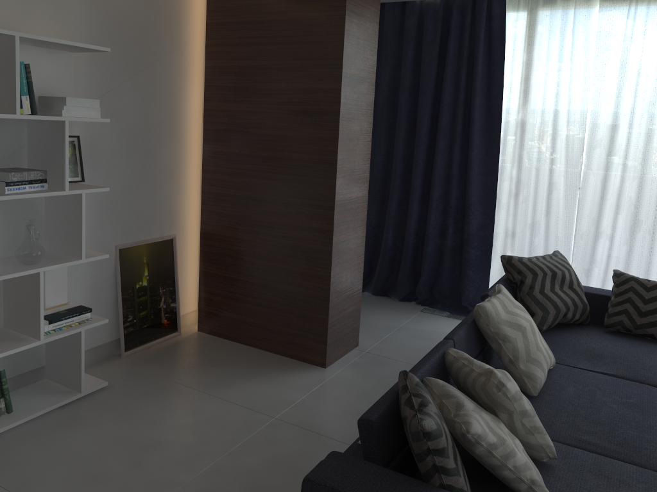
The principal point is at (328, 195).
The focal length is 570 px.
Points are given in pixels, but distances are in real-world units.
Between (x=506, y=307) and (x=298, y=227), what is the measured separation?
4.40ft

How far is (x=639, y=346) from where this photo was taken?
322 centimetres

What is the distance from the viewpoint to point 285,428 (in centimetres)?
278

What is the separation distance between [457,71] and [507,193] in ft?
3.51

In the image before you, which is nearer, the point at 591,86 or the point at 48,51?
the point at 48,51

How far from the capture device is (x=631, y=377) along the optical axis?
2.87m

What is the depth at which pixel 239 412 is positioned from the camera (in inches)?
114

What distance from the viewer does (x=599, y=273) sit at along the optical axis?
14.0ft

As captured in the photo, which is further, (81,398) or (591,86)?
(591,86)

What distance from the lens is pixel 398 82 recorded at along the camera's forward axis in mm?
4877

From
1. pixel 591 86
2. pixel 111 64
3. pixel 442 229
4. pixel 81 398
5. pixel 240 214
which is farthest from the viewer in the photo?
pixel 442 229

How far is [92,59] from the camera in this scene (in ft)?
10.4

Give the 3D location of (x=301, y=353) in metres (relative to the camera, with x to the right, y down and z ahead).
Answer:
(-0.17, 1.00, 3.57)

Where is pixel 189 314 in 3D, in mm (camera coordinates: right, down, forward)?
(-999, 855, 4074)

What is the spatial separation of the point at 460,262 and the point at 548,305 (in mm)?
1374

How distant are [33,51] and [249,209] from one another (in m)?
1.52

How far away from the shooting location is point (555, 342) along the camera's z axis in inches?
128

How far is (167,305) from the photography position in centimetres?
381

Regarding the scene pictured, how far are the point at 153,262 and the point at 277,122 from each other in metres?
1.23

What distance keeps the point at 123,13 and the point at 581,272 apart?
12.1ft

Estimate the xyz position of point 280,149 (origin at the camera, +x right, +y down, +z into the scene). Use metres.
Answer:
(-0.30, -0.29, 3.53)

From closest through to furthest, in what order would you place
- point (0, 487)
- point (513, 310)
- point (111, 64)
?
point (0, 487) < point (513, 310) < point (111, 64)
